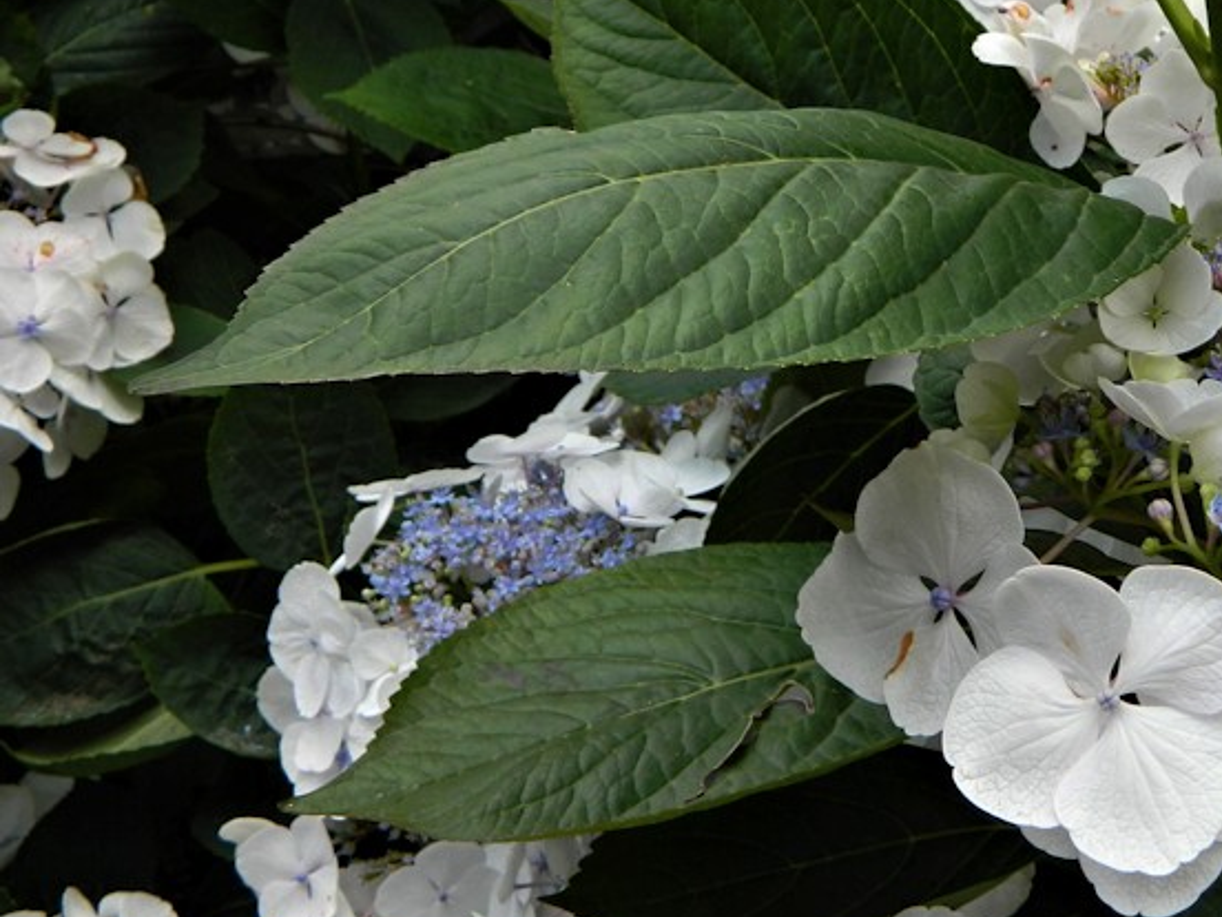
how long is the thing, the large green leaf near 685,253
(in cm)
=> 13.6 cm.
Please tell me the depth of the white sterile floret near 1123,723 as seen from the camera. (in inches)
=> Looks like 15.1 in.
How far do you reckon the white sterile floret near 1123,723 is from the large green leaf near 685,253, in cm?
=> Roughly 8.6 cm.
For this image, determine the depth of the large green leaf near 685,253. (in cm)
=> Estimated at 37.2 cm.
